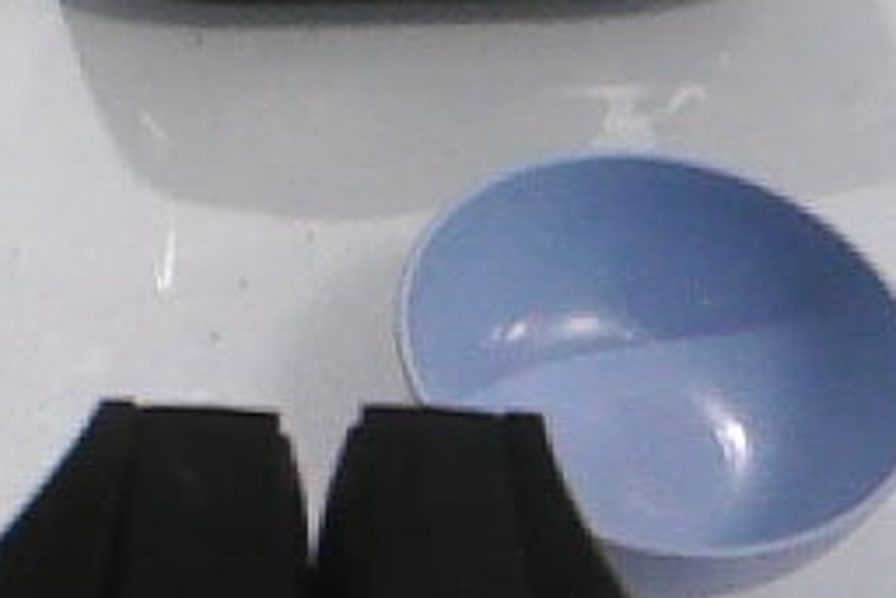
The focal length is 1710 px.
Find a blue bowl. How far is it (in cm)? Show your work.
Position in the image: (719, 361)
Endpoints: (472, 196), (873, 502)
Apparent size = √((873 - 472)² + (502 - 196)²) = 504 px
Real size ≈ 13.1 cm
Distance = focal length · real size / apparent size = 1710 · 13.1 / 504 = 44.4 cm
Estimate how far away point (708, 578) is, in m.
0.405
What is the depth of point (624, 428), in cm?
48.3
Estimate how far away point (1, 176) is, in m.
0.549
